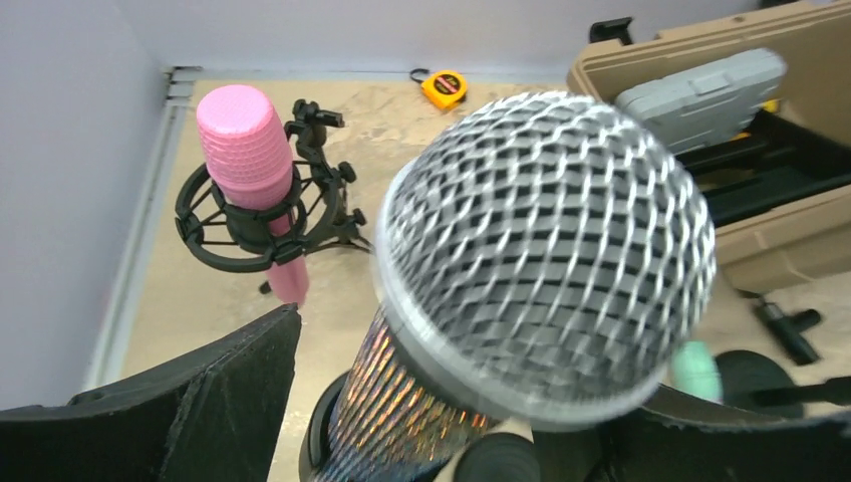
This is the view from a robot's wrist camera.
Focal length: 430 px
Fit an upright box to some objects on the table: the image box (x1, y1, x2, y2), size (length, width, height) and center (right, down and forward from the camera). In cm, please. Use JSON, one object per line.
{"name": "black plastic part", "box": [754, 299, 821, 366], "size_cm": [8.2, 2.2, 2.2], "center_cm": [42.5, 10.9, 50.1]}
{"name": "yellow tape measure", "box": [409, 68, 468, 110], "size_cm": [9.6, 6.1, 2.2], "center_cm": [2.3, -23.2, 64.4]}

